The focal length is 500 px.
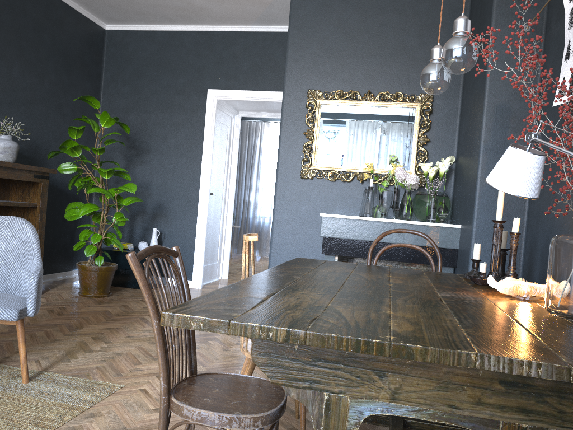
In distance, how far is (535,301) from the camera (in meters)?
1.70

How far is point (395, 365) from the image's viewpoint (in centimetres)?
113

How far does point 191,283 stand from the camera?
5.71m

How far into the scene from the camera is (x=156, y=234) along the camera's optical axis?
5.82 m

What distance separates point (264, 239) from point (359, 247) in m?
6.73

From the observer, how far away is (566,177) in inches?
57.0

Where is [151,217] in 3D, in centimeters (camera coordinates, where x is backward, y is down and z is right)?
(-583, -6, -158)

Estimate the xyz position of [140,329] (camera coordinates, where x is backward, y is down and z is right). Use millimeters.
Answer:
(-3678, 790, -1081)

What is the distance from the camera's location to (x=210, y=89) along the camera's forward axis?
18.5 ft

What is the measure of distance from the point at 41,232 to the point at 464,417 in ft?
14.2

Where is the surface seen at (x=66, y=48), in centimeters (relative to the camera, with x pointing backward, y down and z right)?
(-528, -185, -234)

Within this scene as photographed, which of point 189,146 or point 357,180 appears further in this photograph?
point 189,146

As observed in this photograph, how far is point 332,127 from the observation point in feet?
13.9

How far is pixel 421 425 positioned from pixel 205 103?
4.39m

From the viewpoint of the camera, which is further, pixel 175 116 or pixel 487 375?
pixel 175 116

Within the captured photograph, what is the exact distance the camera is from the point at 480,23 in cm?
341

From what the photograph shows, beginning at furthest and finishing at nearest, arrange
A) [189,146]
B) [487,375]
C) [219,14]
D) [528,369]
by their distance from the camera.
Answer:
[189,146] > [219,14] > [487,375] > [528,369]

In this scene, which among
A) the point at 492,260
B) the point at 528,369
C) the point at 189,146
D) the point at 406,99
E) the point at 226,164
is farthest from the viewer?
the point at 226,164

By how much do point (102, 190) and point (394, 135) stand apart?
270cm

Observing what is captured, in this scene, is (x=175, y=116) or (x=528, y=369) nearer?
(x=528, y=369)

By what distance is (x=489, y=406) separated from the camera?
3.57 feet

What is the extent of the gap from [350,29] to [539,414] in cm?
377

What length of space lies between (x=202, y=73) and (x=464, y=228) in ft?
12.0
